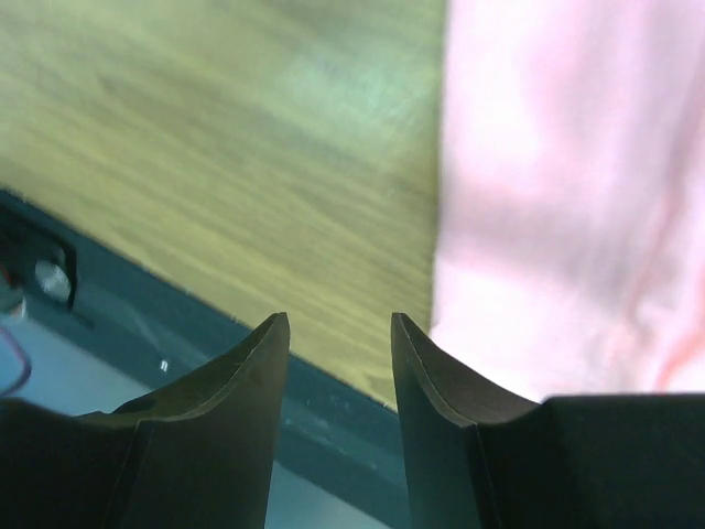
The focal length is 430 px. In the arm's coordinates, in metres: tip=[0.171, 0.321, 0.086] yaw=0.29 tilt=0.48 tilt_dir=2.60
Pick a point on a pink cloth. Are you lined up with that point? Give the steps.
Pink cloth: pixel (571, 252)
Going straight down, the gripper lands at: (391, 235)
Offset right in the picture ≈ 0.079 m
Offset up in the picture ≈ 0.003 m
Picture right, in the arm's axes = (cos(yaw), sin(yaw)) = (cos(0.29), sin(0.29)) = (0.958, 0.286)
Picture up, in the arm's axes = (-sin(yaw), cos(yaw)) = (-0.286, 0.958)
Move = offset right × picture right + offset up × picture up = 0.079 × (0.958, 0.286) + 0.003 × (-0.286, 0.958) = (0.075, 0.025) m
Goal = tip + move = (0.171, 0.321) + (0.075, 0.025) = (0.246, 0.346) m
Length of the move = √(0.075² + 0.025²) = 0.079 m
Lined up (within 0.02 m)? 0.079 ≥ 0.02, so no
